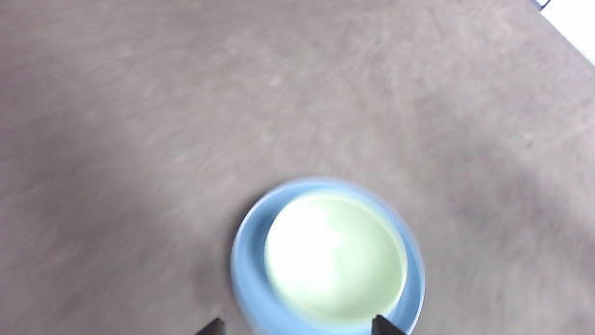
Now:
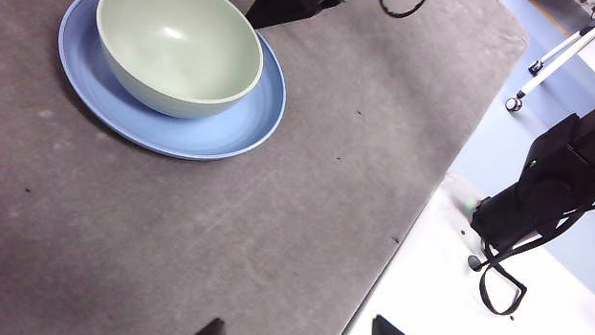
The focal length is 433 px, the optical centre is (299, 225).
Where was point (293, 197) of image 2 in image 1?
out of view
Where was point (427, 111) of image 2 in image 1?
[577, 294]
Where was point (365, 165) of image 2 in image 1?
out of view
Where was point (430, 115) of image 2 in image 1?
[581, 298]
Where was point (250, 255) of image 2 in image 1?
out of view
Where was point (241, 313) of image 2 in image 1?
out of view
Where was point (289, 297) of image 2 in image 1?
out of view
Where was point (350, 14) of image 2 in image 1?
[499, 183]
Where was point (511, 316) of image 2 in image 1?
out of view
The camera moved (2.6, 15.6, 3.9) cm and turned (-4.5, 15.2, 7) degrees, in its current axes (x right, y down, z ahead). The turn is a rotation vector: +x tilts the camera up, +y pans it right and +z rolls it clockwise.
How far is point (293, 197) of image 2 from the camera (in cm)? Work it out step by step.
Match in image 1: out of view, so can't triangulate
Estimated depth: about 41.9 cm
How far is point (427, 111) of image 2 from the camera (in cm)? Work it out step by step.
Match in image 1: (577, 294)
Lens distortion: small
Without the rotation = (577, 294) rotated by (4.5, -15.2, -7) degrees = (438, 230)
Disparity in y = 230 - 111 = 119 px
Pixels from centre = 230 - 225 = 5 px
Depth = (focal length * move down - pixels from centre * move ahead) / disparity = (433 * 15.6 - 5 * 3.9) / 119 = (6754.8 - 19.5) / 119 = 6735.3 / 119 = 56.6 cm
